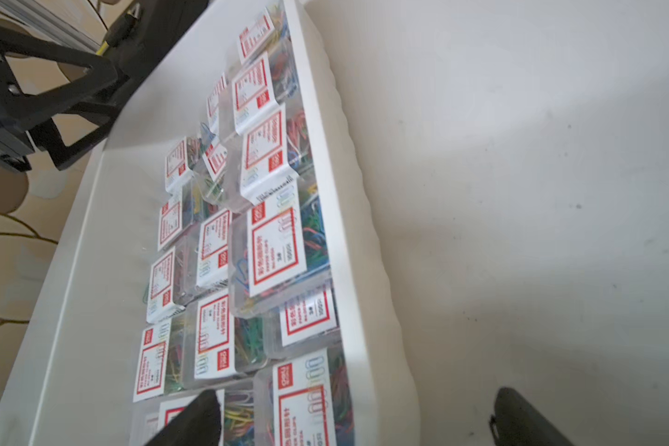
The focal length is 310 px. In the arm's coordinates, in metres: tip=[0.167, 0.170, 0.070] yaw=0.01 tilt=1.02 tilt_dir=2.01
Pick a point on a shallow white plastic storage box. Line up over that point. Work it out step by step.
Shallow white plastic storage box: at (79, 440)
Where the gripper would land: (356, 408)
Error right in the image ≈ -0.235 m
Error up in the image ≈ -0.030 m
Image right, in the arm's axes = (cos(yaw), sin(yaw)) = (cos(0.01), sin(0.01)) = (1.000, 0.010)
Image up, in the arm's axes = (-sin(yaw), cos(yaw)) = (-0.010, 1.000)
Move = error right × image right + error up × image up = -0.235 × (1.000, 0.010) + (-0.030) × (-0.010, 1.000) = (-0.235, -0.032) m
Target = tip + move = (0.167, 0.170) + (-0.235, -0.032) = (-0.068, 0.138) m
Distance to move = √((-0.235)² + (-0.032)²) = 0.237 m
Lined up before moving (within 0.02 m)? 0.237 ≥ 0.02, so no
